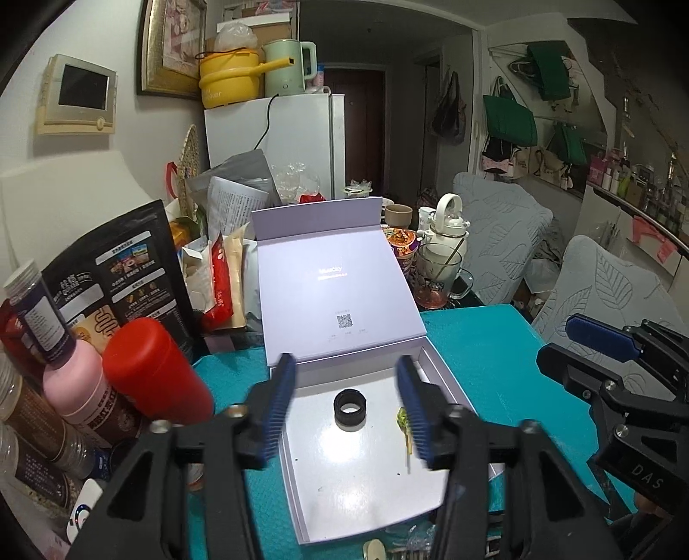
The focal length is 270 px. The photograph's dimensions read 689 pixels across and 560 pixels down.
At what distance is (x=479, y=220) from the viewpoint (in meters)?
0.776

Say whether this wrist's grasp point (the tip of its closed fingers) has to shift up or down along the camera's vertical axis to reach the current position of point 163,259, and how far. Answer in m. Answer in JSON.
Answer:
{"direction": "up", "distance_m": 0.078}

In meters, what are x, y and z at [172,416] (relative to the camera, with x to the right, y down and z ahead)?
(-0.204, 0.149, 0.243)

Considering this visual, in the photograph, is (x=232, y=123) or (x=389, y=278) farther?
(x=232, y=123)

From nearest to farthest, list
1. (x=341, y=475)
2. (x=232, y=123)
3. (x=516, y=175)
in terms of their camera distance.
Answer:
(x=341, y=475)
(x=232, y=123)
(x=516, y=175)

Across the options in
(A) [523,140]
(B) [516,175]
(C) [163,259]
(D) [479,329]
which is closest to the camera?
(C) [163,259]

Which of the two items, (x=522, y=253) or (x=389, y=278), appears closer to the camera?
(x=389, y=278)

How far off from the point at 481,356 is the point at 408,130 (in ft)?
10.629

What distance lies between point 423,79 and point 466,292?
9.877 ft

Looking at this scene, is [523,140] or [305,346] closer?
[305,346]

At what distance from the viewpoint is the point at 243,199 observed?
1.485ft

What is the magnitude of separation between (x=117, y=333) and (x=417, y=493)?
15.77 inches

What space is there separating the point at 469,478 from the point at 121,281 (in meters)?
0.377

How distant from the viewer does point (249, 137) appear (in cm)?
77.2

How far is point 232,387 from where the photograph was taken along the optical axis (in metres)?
0.348

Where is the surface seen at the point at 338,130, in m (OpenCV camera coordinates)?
(-0.017, -0.582, 0.827)

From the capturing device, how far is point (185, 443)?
63 mm

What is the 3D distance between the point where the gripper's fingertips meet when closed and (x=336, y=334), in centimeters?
21.9

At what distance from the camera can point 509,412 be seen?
300 millimetres

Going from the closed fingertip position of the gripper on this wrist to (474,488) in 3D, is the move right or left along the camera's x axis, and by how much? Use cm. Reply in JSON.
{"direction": "right", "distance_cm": 3.1}

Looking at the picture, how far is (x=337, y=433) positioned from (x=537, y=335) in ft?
1.319

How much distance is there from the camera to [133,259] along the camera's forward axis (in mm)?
260

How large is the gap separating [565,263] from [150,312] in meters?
0.765

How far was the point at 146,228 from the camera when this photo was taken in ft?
0.872

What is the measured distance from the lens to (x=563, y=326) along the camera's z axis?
16.70 inches

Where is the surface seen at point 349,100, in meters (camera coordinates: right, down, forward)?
(0.088, -2.632, 2.952)

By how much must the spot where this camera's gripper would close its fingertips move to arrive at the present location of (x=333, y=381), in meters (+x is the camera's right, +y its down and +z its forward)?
(-0.013, 0.092, 0.231)
